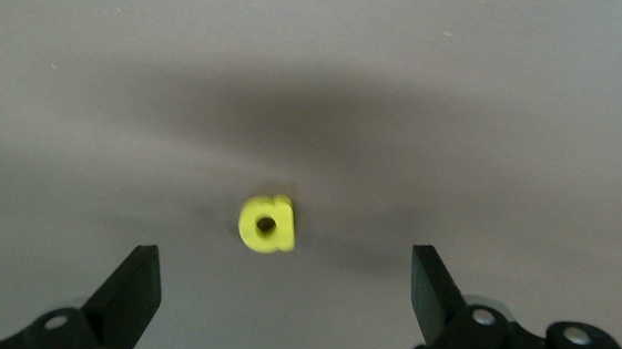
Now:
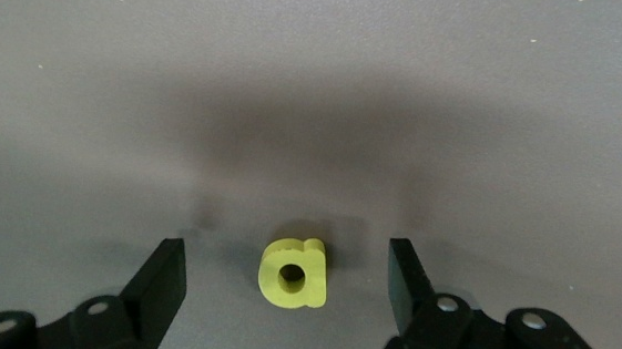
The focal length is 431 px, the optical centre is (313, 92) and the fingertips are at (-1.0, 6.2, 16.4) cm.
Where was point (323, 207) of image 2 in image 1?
[290, 170]
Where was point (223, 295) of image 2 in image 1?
[208, 242]
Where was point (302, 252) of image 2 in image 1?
[274, 207]
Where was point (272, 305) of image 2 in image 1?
[250, 250]
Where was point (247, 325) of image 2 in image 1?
[230, 267]
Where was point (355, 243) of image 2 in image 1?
[318, 198]
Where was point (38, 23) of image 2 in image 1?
[48, 31]
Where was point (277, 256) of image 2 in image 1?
[254, 210]
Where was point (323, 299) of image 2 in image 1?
[292, 245]
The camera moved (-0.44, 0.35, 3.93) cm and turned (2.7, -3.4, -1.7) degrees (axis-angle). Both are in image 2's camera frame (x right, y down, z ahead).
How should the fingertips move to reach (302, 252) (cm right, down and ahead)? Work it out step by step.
Same point in image 1: (274, 207)
Lens distortion: small
Corrected for the turn = (274, 207) rotated by (-2.7, 3.4, 1.7) degrees = (296, 228)
Disparity in y = 228 - 252 = -24 px
Pixels from centre = 228 - 92 = 136 px
Depth = (focal length · move down - pixels from centre · move ahead) / disparity = (431 · 0.35 - 136 · 3.93) / (-24) = (150.85 - 534.48) / (-24) = -383.63 / (-24) = 16.0 cm
Right of the camera = (x - centre x) · depth / focal length = (302 - 313) · 16.0 / 431 = -0.4 cm
Down from the camera = (y - centre y) · depth / focal length = (252 - 92) · 16.0 / 431 = 5.9 cm
From the fingertips = (right, down, depth) - fingertips = (-0.4, 5.9, 16.0) - (-1.0, 6.2, 16.4) = (0.6, -0.3, -0.4) cm
Would closing now pinch that exact spot? yes
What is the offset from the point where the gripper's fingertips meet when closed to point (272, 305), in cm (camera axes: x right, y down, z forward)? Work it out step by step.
Same point in image 1: (250, 250)
Lens distortion: small
Corrected for the turn = (250, 250) rotated by (-2.7, 3.4, 1.7) degrees = (270, 271)
Disparity in y = 271 - 305 = -34 px
Pixels from centre = 271 - 92 = 179 px
Depth = (focal length · move down - pixels from centre · move ahead) / disparity = (431 · 0.35 - 179 · 3.93) / (-34) = (150.85 - 703.47) / (-34) = -552.62 / (-34) = 16.3 cm
Right of the camera = (x - centre x) · depth / focal length = (272 - 313) · 16.3 / 431 = -1.6 cm
Down from the camera = (y - centre y) · depth / focal length = (305 - 92) · 16.3 / 431 = 8.1 cm
From the fingertips = (right, down, depth) - fingertips = (-1.6, 8.1, 16.3) - (-1.0, 6.2, 16.4) = (-0.6, 1.9, -0.1) cm
Would closing now pinch that exact spot? no
